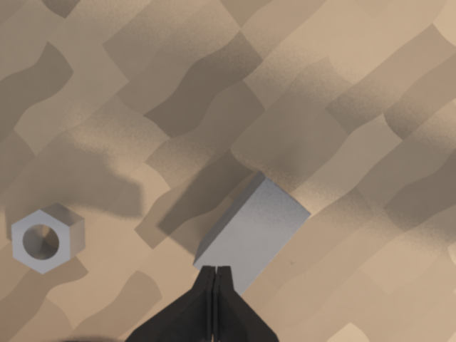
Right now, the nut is 146 mm from the gripper tips.
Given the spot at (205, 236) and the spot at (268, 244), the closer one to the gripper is the spot at (268, 244).
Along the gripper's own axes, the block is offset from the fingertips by 18 mm right, 16 mm up and 37 mm forward.
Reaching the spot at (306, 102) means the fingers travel 57 mm right, 94 mm up and 78 mm forward.
